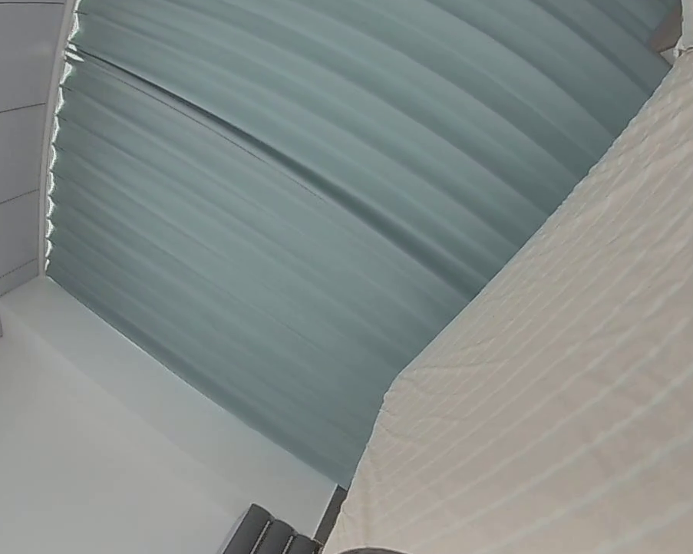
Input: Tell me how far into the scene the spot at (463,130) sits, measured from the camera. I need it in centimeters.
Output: approx. 156.6 centimeters
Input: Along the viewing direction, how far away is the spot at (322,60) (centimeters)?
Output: approx. 161.9 centimeters
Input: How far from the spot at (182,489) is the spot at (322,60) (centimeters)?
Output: approx. 263.9 centimeters
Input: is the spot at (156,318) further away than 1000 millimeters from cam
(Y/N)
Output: Y
